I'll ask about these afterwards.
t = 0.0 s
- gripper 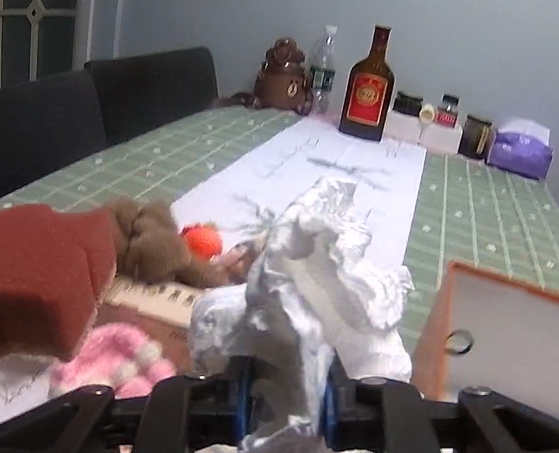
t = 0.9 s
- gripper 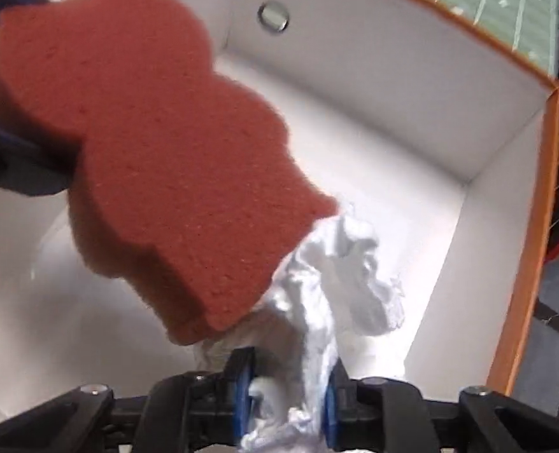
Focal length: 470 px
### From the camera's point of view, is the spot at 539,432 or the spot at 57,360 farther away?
the spot at 57,360

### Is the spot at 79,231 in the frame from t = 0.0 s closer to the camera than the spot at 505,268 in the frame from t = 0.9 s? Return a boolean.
true

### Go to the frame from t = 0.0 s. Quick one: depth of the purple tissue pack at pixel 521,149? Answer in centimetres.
98.6 centimeters

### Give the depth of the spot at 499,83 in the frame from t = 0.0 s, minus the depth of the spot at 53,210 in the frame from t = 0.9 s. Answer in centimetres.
77.8 centimeters

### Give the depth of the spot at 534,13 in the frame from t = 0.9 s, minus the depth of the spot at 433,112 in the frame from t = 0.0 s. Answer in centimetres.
-53.7 centimeters

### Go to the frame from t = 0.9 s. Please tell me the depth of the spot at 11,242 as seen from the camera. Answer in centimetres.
22.2 centimeters

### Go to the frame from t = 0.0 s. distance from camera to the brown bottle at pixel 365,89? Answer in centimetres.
97.8 centimeters

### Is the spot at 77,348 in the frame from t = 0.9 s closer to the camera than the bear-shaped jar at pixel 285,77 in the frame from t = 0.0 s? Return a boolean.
true

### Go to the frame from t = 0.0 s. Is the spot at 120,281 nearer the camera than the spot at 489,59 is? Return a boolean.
true

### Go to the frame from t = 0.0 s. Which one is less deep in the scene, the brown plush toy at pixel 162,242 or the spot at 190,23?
the brown plush toy at pixel 162,242

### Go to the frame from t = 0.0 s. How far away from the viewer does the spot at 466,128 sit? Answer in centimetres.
104.3 centimeters

